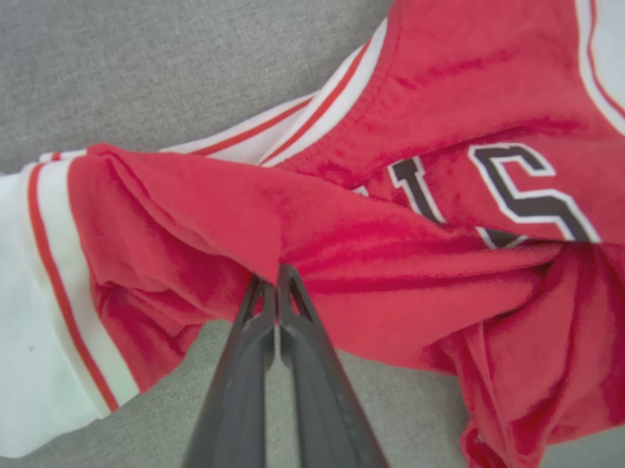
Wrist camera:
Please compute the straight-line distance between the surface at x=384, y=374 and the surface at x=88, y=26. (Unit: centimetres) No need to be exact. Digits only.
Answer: 21
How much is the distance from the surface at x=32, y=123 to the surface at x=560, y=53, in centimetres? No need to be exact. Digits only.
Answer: 23
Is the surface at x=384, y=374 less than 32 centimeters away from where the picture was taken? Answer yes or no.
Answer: Yes.
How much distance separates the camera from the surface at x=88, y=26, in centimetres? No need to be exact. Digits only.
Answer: 13
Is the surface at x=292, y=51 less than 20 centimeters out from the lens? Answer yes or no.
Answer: Yes.
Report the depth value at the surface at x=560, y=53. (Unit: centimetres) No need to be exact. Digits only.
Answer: 14
